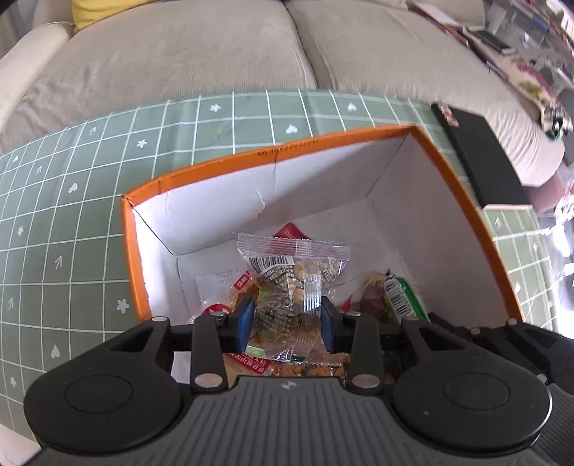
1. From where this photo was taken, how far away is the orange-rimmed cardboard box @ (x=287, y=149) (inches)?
Around 6in.
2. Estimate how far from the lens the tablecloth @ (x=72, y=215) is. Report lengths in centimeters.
The depth is 24cm.
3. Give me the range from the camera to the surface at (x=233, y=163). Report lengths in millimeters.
The depth is 148mm.
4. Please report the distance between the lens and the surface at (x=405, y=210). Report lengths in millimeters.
229mm or so.
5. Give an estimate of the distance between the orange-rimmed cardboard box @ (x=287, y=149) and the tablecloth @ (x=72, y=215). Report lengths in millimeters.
Straight line: 266mm.
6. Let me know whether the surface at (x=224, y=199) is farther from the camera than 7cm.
yep
